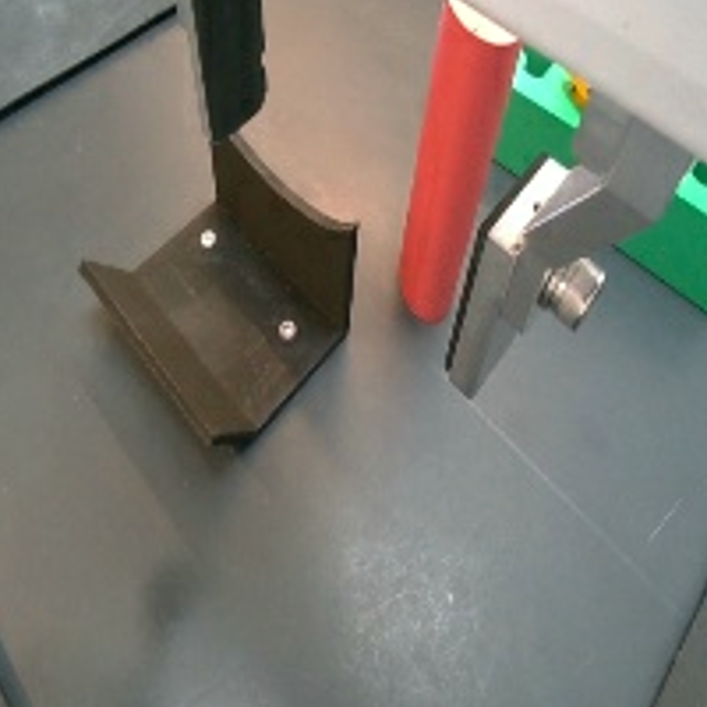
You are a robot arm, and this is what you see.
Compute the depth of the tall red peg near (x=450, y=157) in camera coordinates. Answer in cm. Roughly 27.3 cm.
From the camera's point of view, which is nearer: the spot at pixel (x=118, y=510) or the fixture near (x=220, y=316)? The spot at pixel (x=118, y=510).
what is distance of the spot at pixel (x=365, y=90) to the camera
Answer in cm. Roughly 44.6 cm.
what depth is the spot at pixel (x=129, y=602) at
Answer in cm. Roughly 26.8 cm.
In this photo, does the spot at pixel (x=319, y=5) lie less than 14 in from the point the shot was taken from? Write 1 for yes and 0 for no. 0
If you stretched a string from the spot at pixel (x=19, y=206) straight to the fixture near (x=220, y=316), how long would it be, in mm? Roughly 167 mm.
